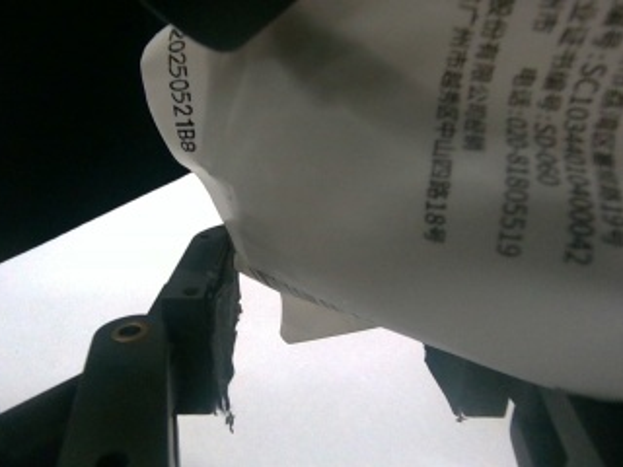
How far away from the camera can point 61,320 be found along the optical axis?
271mm

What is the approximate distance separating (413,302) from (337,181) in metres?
0.021

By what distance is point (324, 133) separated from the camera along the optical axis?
0.209ft

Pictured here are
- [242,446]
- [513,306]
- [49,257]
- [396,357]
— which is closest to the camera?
[513,306]

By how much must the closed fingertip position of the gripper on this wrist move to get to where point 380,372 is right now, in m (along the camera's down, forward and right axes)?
(0.065, 0.107, 0.033)

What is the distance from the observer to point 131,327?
70 millimetres

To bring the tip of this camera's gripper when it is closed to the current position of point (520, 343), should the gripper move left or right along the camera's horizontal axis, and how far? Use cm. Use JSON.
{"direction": "right", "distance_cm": 2.5}

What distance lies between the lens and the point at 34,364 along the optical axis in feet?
0.775

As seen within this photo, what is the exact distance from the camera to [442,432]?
0.189 meters

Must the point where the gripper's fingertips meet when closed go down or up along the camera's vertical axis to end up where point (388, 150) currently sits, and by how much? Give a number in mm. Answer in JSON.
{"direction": "up", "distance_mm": 18}

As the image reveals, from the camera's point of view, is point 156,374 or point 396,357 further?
point 396,357

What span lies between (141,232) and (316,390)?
9.65 inches

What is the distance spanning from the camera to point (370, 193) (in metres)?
0.061

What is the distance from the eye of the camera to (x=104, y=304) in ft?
0.935

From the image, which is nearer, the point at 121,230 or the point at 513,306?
the point at 513,306

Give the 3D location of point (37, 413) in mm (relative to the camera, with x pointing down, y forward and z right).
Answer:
(26, 58, -39)

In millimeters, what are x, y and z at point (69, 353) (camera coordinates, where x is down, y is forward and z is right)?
(71, 243, -144)

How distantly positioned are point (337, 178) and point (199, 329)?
36 mm

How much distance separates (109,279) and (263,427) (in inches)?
7.30

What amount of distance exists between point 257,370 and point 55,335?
0.138 meters

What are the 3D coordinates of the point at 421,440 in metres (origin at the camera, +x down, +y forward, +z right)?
(0.090, 0.185, 0.047)

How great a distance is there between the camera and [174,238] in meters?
0.366

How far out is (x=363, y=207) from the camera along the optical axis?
0.203 feet

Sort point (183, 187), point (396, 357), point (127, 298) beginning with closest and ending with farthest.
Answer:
point (396, 357) → point (127, 298) → point (183, 187)

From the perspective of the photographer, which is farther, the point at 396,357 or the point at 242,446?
the point at 396,357

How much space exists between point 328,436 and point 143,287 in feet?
0.590

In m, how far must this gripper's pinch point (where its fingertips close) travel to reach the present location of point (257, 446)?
0.117
